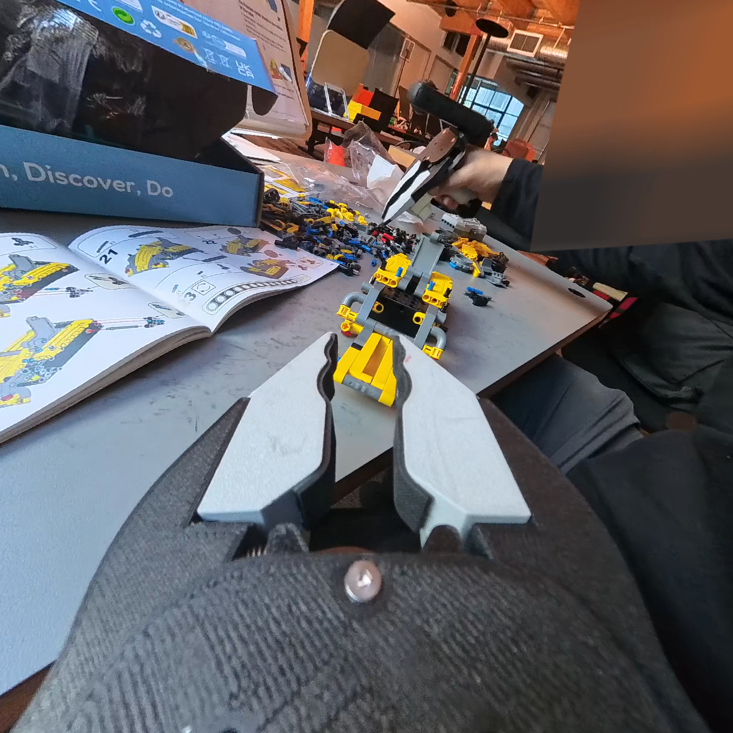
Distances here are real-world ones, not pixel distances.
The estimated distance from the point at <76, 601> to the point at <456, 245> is 57.7 cm.
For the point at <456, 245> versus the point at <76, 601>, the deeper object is the point at <456, 245>.
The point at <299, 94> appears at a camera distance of 62.1 cm.
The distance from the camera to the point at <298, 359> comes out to 11.2 cm.
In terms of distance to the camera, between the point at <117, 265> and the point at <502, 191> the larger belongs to the point at <502, 191>.
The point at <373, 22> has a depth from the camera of 160.5 cm.
